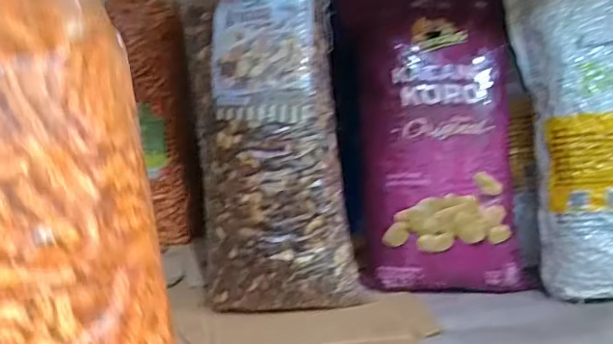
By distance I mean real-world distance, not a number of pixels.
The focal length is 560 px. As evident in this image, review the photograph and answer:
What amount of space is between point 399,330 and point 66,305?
20.19 inches

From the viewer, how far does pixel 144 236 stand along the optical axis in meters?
0.256

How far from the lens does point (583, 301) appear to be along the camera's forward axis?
753 mm

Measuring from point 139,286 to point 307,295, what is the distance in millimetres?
450

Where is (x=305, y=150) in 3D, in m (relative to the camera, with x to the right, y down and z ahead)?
(-0.004, -0.025, 0.668)

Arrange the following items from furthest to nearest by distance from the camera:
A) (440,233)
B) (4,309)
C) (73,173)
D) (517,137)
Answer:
(517,137) > (440,233) > (73,173) > (4,309)

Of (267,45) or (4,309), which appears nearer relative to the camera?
(4,309)

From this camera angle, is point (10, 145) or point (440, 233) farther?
point (440, 233)

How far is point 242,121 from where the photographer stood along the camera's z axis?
660mm

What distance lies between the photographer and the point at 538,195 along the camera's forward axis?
78.6 centimetres

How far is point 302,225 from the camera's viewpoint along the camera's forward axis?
66.8cm

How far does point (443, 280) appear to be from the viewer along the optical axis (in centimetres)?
74.1

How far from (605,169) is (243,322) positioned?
19.29 inches

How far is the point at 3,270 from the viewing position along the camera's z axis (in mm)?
200

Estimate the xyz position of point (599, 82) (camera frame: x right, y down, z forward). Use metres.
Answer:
(0.363, -0.112, 0.755)

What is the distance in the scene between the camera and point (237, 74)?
66.0cm

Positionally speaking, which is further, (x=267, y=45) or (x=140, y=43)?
(x=140, y=43)

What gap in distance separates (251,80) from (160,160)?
0.296m

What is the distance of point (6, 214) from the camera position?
0.666ft

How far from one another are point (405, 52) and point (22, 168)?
62.8cm

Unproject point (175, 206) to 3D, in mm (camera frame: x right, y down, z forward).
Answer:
(-223, 59, 924)

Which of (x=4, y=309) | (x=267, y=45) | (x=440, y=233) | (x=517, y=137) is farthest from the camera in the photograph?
(x=517, y=137)

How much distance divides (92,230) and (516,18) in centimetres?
72.5
